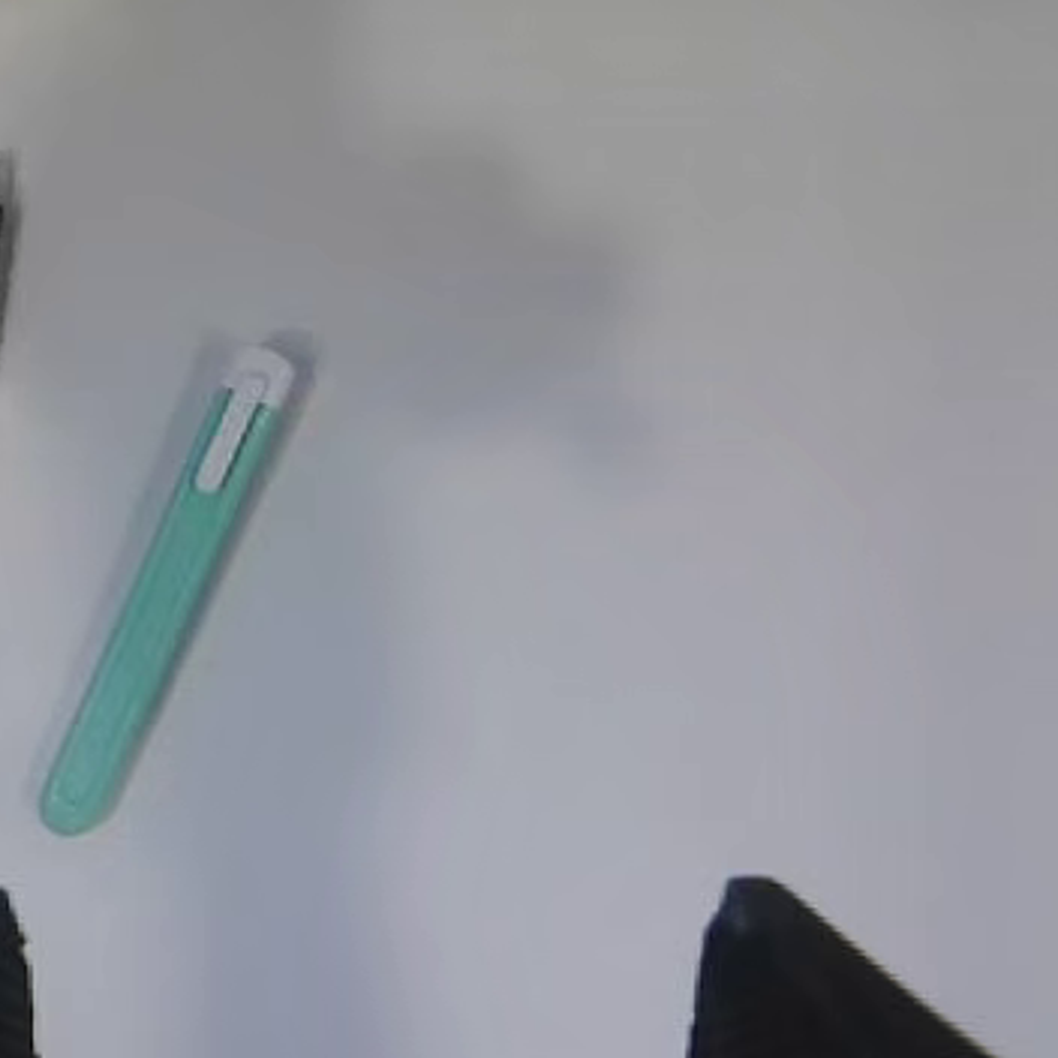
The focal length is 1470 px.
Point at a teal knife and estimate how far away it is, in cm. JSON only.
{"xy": [166, 599], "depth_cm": 35.2}
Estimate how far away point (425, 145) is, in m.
0.355
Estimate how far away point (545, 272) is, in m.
0.352
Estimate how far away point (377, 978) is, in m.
0.359
